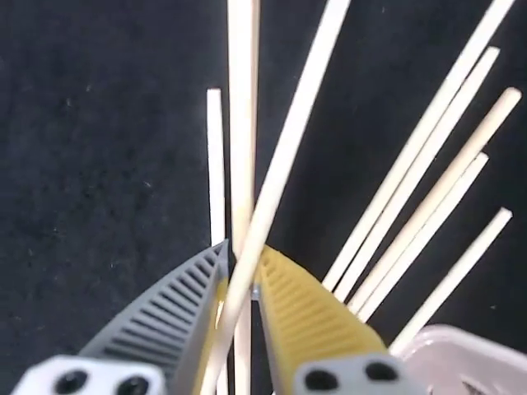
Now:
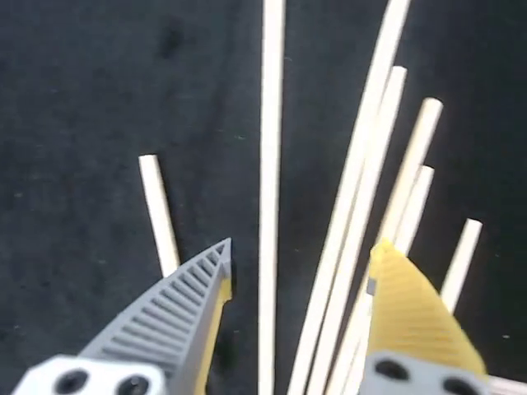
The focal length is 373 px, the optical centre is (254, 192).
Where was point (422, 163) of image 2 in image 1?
[481, 150]
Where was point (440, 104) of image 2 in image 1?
[520, 94]
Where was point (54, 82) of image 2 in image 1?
out of view
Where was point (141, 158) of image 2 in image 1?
[208, 93]
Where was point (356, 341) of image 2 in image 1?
[369, 291]
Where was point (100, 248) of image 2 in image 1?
[148, 174]
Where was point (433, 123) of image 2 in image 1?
[506, 113]
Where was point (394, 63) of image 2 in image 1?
[490, 43]
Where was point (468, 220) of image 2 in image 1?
[502, 209]
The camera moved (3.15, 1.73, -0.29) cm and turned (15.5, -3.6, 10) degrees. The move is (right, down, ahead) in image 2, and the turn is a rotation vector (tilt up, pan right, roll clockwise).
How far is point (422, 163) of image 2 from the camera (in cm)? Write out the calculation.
Same point in image 1: (481, 150)
Lens distortion: small
With the camera's turn undone = (481, 150) rotated by (-15.5, 3.6, -10) degrees = (510, 209)
Parallax in x = 510 - 422 = 88 px
Pixels from centre = 510 - 254 = 256 px
Depth = (focal length · move right - pixels from centre · move ahead) / parallax = (373 · 3.15 - 256 · (-0.29)) / 88 = (1174.95 - (-74.24)) / 88 = 1249.19 / 88 = 14.2 cm
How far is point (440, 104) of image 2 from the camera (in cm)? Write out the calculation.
Same point in image 1: (520, 94)
Lens distortion: small
With the camera's turn undone = (520, 94) rotated by (-15.5, 3.6, -10) degrees = (530, 149)
Parallax in x = 530 - 440 = 90 px
Pixels from centre = 530 - 254 = 276 px
Depth = (focal length · move right - pixels from centre · move ahead) / parallax = (373 · 3.15 - 276 · (-0.29)) / 90 = (1174.95 - (-80.04)) / 90 = 1254.99 / 90 = 13.9 cm
